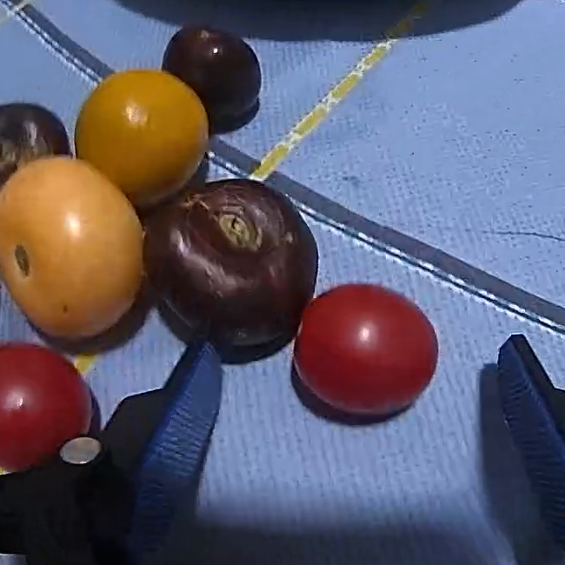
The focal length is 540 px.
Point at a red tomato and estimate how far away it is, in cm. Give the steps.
Pixel: (364, 348)
Edge pixels: (297, 331), (434, 372)
Apparent span = sqrt((434 - 297)^2 + (372 - 331)^2) = 143 px
True span ≈ 3.1 cm
Depth = focal length * true span / apparent span = 540 * 3.1 / 143 = 11.7 cm
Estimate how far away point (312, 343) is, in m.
0.112
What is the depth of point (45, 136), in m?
0.136
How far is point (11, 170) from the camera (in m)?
0.127
